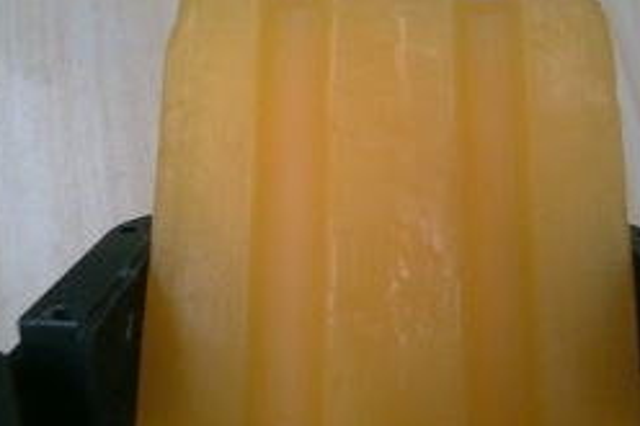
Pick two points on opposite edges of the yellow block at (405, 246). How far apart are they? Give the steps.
Real size ≈ 6.8 cm
Opposite edges: (153, 246), (628, 246)
Apparent size = 628 − 153 = 475 px
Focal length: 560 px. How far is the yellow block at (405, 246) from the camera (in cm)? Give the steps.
Distance = focal length × real size ÷ apparent size = 560 × 6.8 ÷ 475 = 8.0 cm
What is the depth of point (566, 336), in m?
0.076
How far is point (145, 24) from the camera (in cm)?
22.8
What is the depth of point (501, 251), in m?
0.078
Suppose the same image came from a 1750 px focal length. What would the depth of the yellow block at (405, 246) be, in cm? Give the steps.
Distance = focal length × real size ÷ apparent size = 1750 × 6.8 ÷ 475 = 25.1 cm
